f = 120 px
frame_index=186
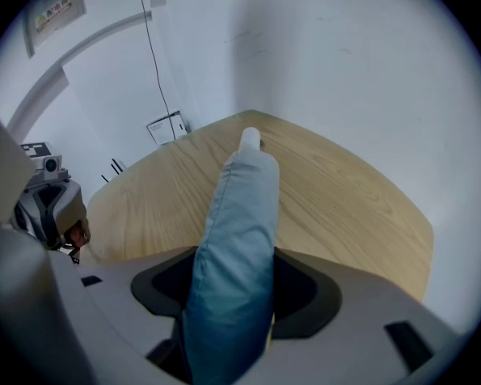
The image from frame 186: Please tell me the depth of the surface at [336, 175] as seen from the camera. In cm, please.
17.8 cm
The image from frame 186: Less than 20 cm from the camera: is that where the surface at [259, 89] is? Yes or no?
No
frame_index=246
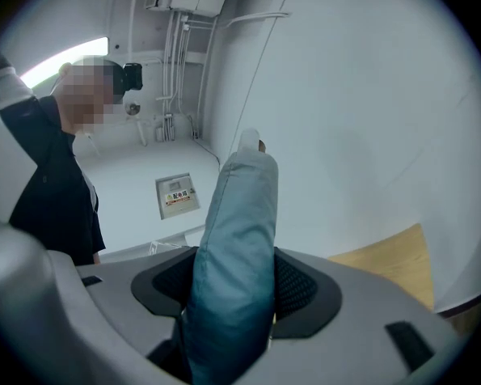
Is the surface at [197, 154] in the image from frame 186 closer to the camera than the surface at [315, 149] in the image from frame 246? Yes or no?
Yes
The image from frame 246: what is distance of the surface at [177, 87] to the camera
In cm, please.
124.8 cm
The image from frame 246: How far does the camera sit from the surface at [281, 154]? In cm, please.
86.6 cm
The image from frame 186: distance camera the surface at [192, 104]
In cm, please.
67.4 cm
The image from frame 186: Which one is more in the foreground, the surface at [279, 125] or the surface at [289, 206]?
The surface at [289, 206]
